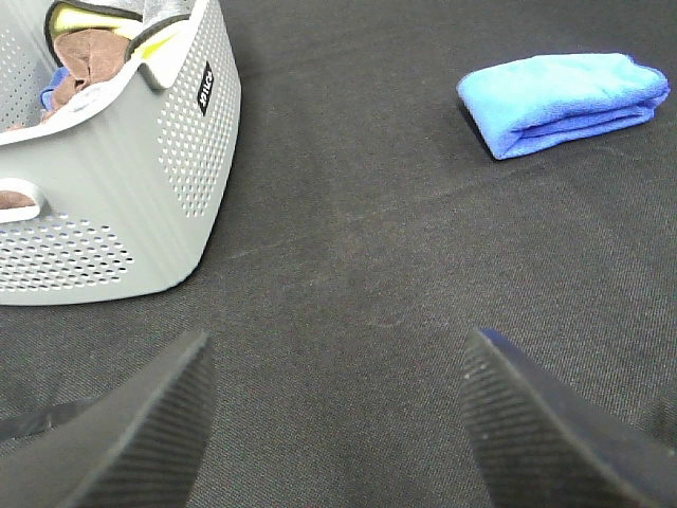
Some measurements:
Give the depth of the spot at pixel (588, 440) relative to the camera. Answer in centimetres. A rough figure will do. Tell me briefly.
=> Depth: 7 cm.
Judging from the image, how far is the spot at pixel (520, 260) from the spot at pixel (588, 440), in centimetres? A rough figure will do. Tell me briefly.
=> I get 38 cm.
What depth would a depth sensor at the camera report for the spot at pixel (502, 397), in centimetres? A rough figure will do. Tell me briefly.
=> It's roughly 10 cm from the lens.
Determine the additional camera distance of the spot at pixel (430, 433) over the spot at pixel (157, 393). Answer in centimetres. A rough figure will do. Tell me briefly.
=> 27 cm behind.
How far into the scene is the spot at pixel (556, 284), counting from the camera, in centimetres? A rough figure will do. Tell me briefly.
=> Roughly 42 cm from the viewpoint.
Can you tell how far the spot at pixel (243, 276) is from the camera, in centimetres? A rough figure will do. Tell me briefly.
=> Looks like 46 cm.
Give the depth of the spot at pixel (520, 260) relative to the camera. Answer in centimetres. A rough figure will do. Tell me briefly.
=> That's 44 cm.
